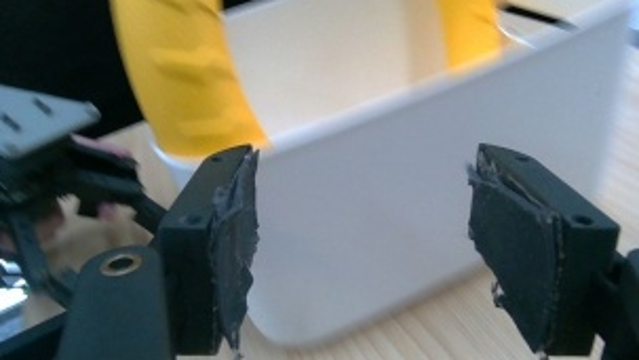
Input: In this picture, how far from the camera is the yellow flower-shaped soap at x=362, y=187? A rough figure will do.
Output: not visible
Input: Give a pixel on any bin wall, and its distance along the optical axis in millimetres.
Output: x=386, y=163, 203 millimeters
